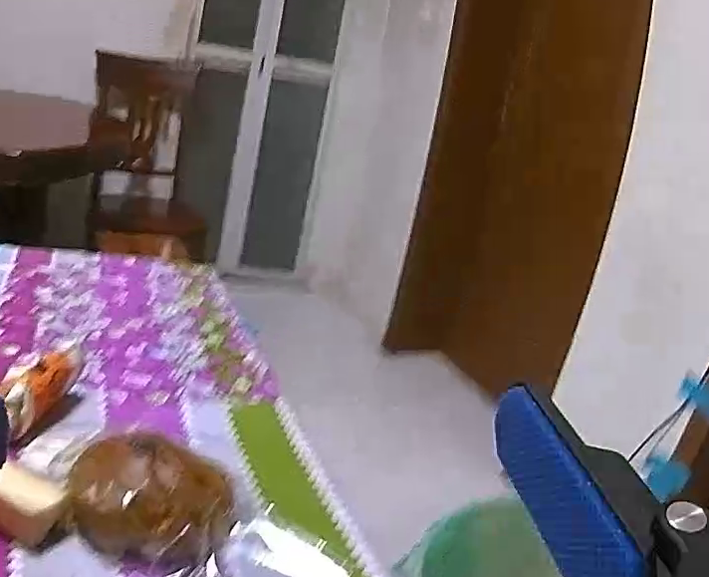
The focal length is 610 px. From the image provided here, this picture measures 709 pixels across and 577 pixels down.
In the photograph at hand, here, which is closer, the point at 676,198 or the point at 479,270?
the point at 676,198

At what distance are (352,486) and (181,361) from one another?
3.802ft

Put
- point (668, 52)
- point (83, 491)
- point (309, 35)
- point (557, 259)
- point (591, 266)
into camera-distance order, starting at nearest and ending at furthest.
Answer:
point (83, 491), point (668, 52), point (591, 266), point (557, 259), point (309, 35)

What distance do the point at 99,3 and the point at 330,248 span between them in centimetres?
148.0

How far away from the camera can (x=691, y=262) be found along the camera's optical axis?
1232 mm

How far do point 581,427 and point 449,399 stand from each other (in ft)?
2.29

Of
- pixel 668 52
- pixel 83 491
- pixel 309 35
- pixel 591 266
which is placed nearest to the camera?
pixel 83 491

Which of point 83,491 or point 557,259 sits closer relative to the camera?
point 83,491

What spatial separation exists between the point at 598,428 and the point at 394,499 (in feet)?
1.82

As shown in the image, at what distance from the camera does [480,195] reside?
228.1cm

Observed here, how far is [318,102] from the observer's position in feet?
8.56

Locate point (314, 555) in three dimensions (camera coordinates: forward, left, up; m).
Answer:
(0.333, 0.018, -0.156)

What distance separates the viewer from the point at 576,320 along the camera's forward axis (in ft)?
5.12

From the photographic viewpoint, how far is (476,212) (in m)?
2.30

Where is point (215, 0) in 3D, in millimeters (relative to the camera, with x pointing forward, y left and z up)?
(2256, 545, 1172)

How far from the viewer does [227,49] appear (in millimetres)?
2364

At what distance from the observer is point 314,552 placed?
336 millimetres

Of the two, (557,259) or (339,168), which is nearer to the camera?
(557,259)

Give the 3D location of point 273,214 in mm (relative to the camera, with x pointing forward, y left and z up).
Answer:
(2741, 366, 332)

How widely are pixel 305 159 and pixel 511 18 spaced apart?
3.647 feet

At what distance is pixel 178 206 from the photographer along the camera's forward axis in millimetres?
2311

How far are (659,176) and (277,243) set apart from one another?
1.85 m

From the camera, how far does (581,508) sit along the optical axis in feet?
0.28
